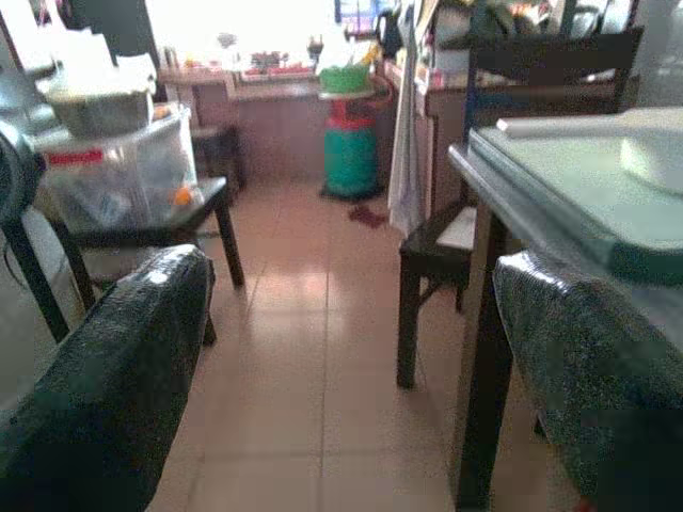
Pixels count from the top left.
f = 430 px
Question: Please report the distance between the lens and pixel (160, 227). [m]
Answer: It's roughly 1.140 m from the lens.

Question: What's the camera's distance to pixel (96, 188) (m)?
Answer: Roughly 1.091 m.

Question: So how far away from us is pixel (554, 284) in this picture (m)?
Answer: 0.078 m.

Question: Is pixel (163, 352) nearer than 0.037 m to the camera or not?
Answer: no

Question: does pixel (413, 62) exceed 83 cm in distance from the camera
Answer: yes

